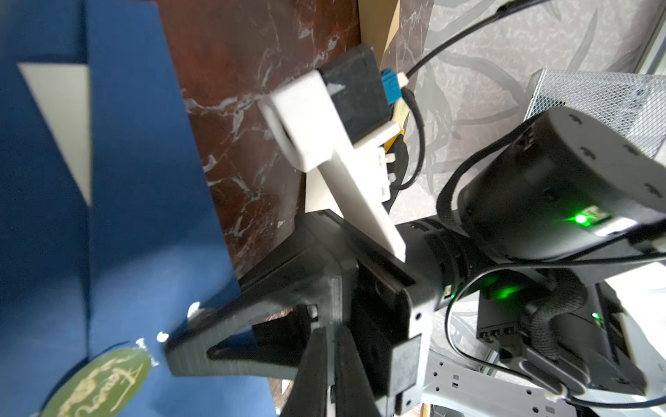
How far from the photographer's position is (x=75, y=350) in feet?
0.245

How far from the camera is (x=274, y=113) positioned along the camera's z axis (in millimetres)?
83

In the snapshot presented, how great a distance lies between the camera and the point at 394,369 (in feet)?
0.312

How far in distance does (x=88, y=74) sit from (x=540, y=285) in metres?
0.219

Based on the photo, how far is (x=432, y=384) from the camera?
1.186 feet

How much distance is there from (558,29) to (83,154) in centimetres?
69.8

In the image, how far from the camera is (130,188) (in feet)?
0.252

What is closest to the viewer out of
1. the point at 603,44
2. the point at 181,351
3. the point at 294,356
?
the point at 181,351

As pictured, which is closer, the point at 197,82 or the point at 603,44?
the point at 197,82

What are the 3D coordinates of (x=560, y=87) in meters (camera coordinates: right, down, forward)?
(0.395, -0.194, 0.402)

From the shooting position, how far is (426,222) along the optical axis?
0.520 feet

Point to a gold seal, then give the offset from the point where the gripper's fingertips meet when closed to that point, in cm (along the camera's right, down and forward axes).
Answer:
[100,383], offset (-8.2, 0.8, -1.3)

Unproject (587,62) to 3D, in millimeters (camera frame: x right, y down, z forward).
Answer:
(484, -256, 440)

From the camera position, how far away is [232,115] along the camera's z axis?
10.6 centimetres

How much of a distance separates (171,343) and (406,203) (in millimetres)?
636

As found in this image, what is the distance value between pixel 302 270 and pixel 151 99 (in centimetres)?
8.1

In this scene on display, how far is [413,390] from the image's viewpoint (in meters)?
0.103

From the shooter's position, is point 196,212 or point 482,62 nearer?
point 196,212
